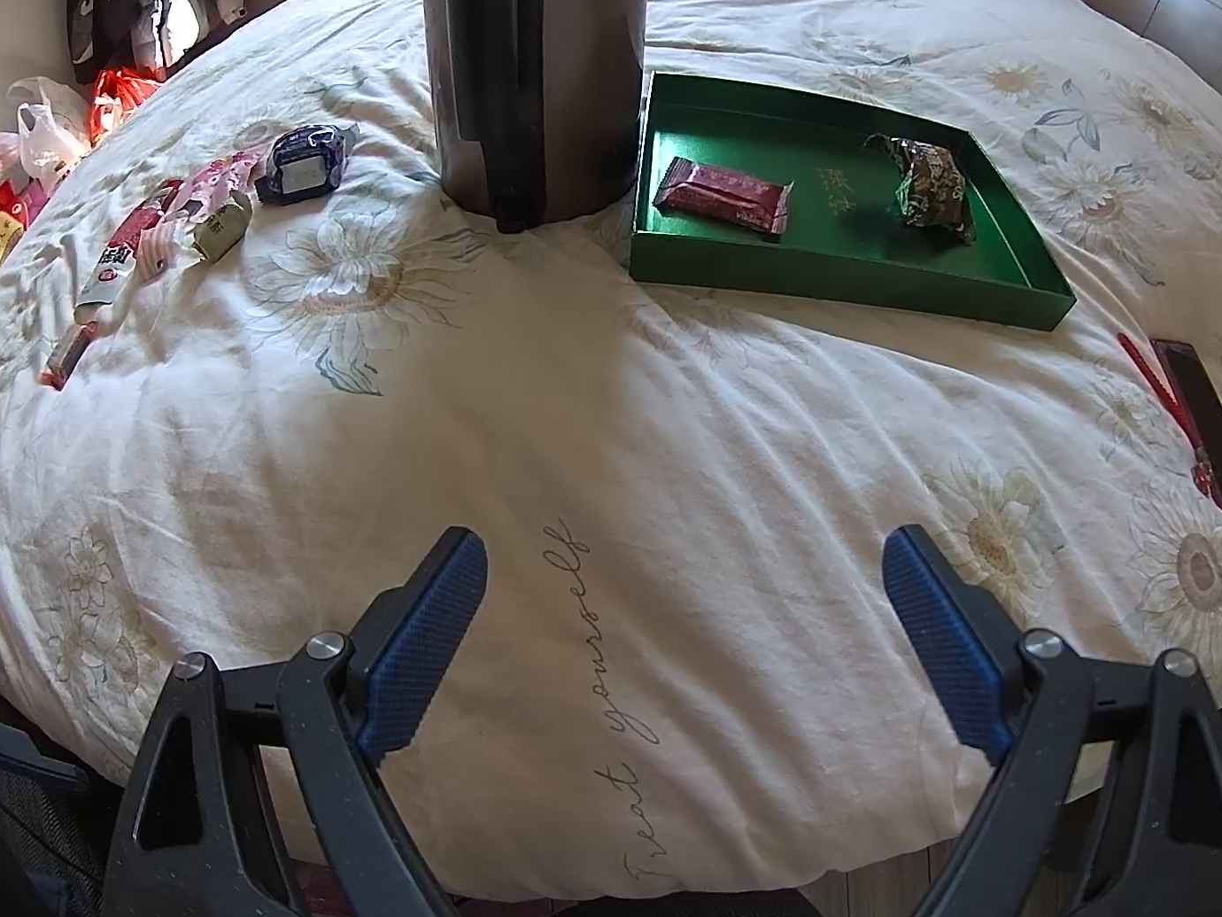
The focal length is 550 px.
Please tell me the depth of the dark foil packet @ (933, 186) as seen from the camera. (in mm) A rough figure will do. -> 339
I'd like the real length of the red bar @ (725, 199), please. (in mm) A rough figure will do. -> 86
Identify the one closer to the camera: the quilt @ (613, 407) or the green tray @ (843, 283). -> quilt
